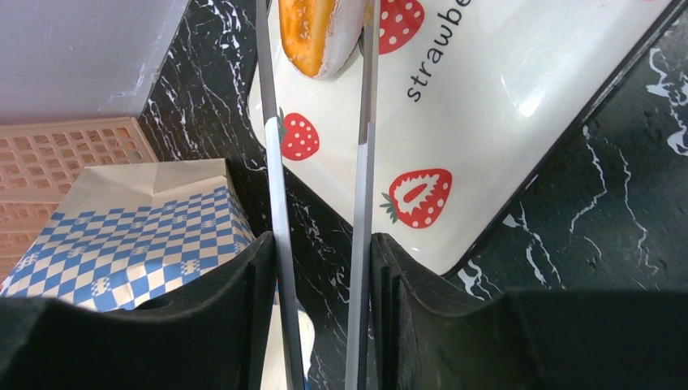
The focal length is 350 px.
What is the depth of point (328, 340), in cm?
40.5
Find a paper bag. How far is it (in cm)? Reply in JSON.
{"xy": [147, 227], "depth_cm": 29.7}
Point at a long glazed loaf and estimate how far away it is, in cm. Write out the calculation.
Pixel: (321, 23)
Edge pixels: (281, 39), (357, 39)
Span in pixels = 357 − 281 = 76 px
Physical span ≈ 5.9 cm
Depth = focal length × physical span ÷ span in pixels = 350 × 5.9 ÷ 76 = 27.2 cm
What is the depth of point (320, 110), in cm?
32.0
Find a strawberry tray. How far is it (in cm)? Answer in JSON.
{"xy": [497, 65], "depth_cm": 22.0}
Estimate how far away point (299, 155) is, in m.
0.35
